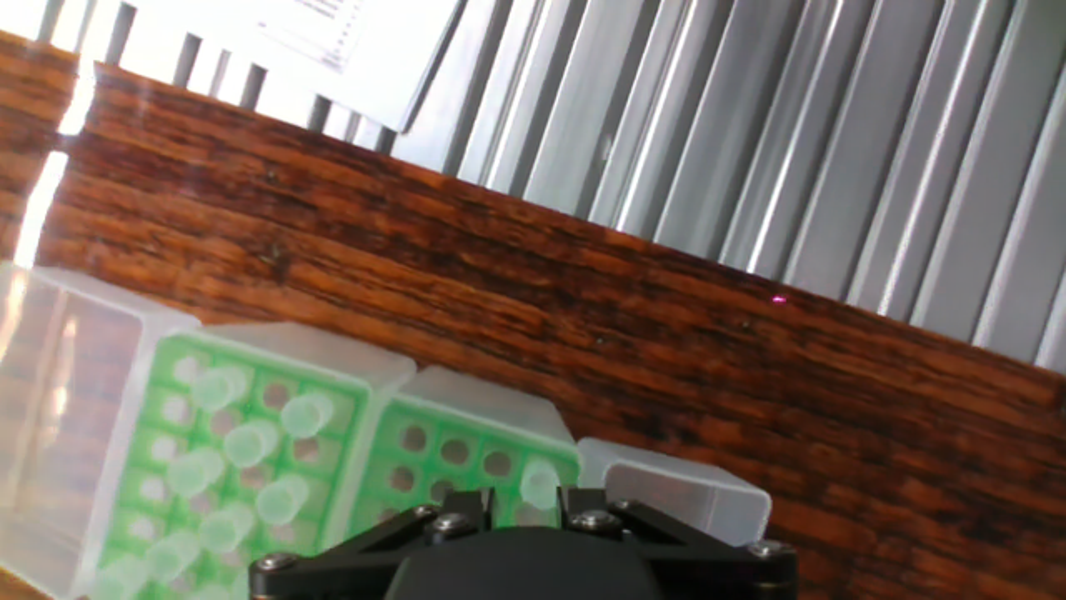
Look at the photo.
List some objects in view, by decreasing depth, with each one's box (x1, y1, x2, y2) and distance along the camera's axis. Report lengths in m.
1. corrugated metal panel: [0, 0, 1066, 372]; 0.433 m
2. white paper sheet: [127, 0, 461, 132]; 0.421 m
3. clear plastic box: [0, 263, 198, 598]; 0.383 m
4. clear plastic box: [348, 367, 580, 535]; 0.300 m
5. clear plastic box: [92, 323, 416, 600]; 0.287 m

